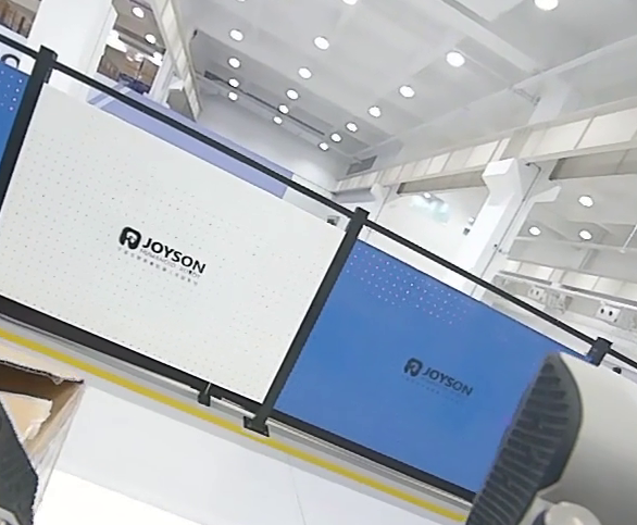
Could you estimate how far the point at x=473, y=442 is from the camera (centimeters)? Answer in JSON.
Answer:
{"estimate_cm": 268.1}
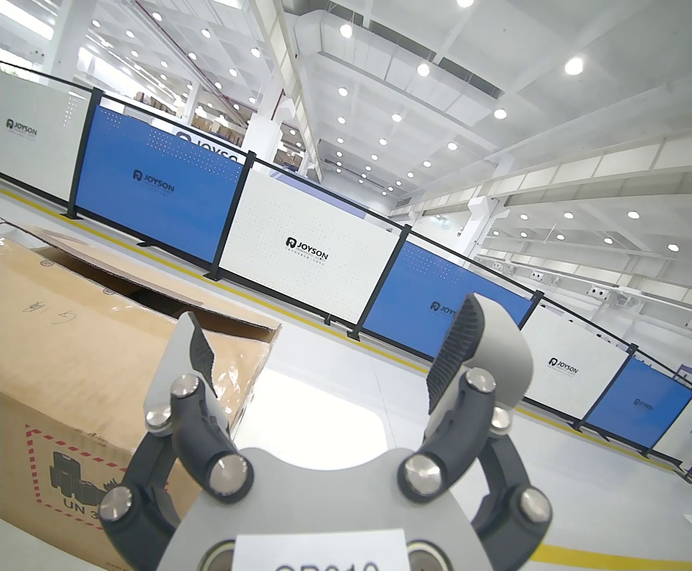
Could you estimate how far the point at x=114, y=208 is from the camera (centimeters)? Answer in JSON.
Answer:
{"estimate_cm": 224.0}
